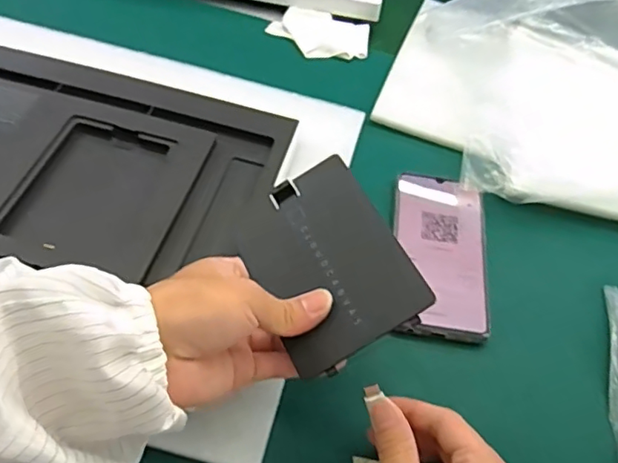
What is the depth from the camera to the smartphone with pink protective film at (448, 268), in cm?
42.9
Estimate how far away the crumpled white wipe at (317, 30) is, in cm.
57.7
